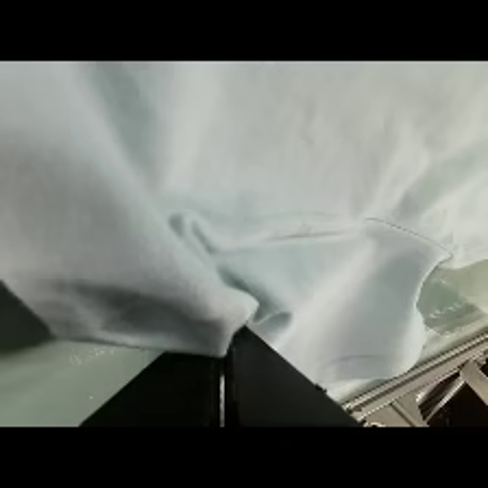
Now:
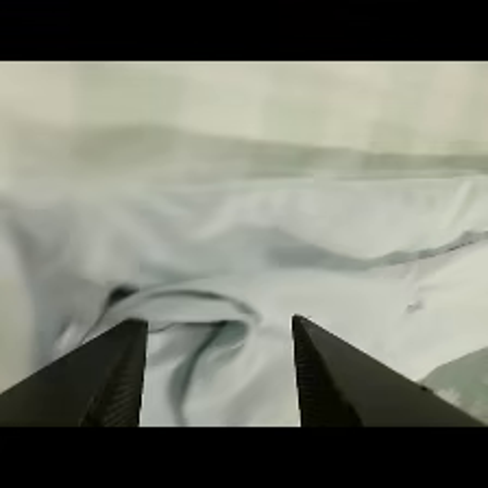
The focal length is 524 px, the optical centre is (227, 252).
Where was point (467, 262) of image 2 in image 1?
out of view
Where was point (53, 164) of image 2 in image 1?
out of view
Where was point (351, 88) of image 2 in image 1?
out of view
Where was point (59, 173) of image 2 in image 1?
out of view
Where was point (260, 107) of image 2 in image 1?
out of view
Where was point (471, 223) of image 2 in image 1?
out of view
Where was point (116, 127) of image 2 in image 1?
out of view
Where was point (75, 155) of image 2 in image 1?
out of view
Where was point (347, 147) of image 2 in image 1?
out of view
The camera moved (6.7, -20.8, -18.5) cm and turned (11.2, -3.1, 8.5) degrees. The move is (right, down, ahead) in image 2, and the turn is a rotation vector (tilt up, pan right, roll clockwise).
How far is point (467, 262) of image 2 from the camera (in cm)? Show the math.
In image 1: out of view, so can't triangulate
Depth by eye ≈ 41.1 cm
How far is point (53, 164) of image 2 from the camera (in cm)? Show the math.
In image 1: out of view, so can't triangulate
Depth by eye ≈ 17.7 cm
